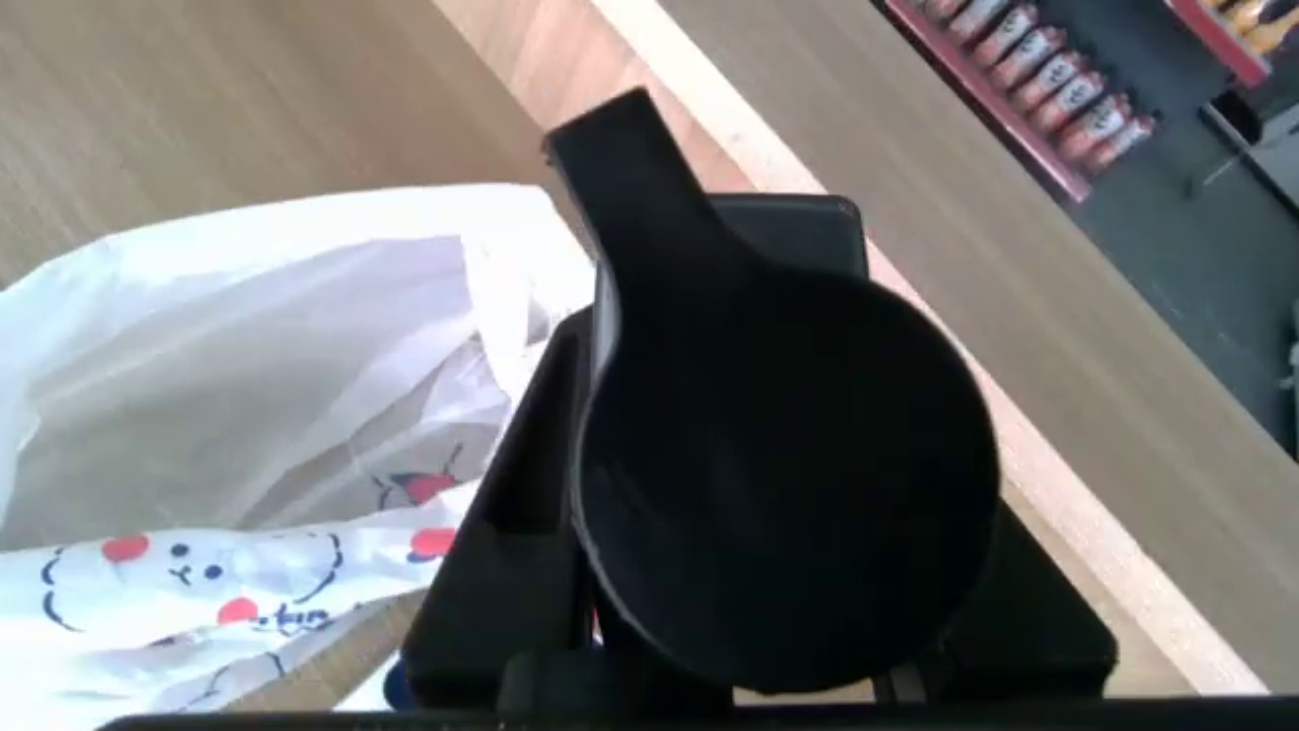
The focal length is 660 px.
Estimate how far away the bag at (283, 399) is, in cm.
34.0
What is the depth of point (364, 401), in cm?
40.6
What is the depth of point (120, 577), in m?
0.250
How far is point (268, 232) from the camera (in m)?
0.331
